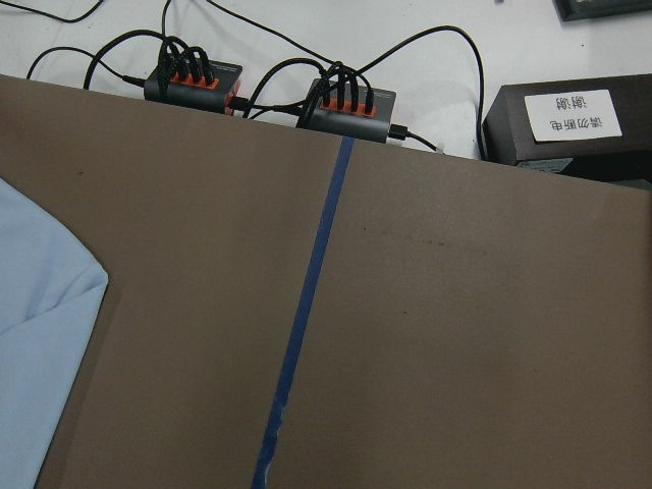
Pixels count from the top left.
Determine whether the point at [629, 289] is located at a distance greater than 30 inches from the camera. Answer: Nope.
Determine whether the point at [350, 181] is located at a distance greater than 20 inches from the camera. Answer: Nope.
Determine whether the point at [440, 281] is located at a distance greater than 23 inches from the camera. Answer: Nope.
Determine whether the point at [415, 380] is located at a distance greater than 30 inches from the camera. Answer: Nope.
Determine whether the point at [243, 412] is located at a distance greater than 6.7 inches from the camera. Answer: Yep.
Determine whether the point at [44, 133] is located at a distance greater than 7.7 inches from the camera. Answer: Yep.
